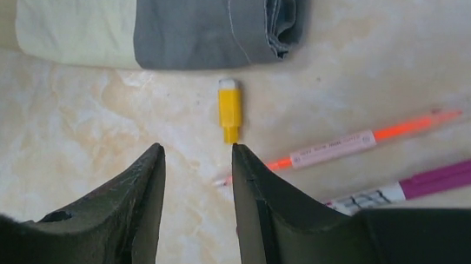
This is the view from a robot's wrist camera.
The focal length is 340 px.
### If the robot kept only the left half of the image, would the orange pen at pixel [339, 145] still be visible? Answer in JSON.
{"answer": "no"}

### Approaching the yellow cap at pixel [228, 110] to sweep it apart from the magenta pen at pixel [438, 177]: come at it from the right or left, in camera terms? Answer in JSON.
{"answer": "right"}

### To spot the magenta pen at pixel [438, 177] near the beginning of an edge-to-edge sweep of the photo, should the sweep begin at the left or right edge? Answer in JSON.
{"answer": "right"}

